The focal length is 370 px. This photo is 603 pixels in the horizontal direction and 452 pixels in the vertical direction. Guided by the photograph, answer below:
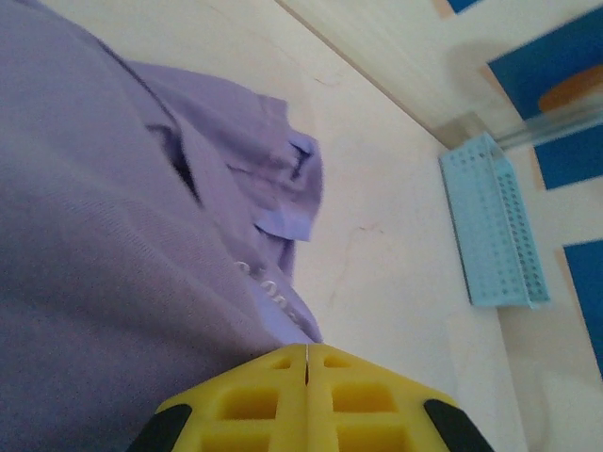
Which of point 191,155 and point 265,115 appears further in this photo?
point 265,115

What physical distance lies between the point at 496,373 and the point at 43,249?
0.68 meters

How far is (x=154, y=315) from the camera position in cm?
8.9

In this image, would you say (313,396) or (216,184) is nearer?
(313,396)

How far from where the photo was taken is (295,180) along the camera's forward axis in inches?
11.34

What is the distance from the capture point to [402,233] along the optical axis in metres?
0.47

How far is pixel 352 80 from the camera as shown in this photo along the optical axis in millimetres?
472

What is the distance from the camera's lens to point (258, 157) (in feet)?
0.83

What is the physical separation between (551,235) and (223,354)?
0.78 metres

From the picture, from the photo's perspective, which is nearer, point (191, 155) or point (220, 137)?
point (191, 155)

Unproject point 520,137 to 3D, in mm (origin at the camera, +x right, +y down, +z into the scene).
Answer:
(440, -176, 739)

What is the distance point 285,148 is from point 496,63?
1.431 feet

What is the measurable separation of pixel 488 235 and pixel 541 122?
30.3 centimetres

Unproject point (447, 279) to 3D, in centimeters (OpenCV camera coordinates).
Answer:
(21.3, 7.9, 54.2)

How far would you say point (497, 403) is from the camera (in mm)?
570

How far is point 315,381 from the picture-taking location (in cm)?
7.1

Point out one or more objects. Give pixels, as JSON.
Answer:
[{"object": "t-shirt", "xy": [113, 235]}]

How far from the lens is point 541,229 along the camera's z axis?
713 millimetres
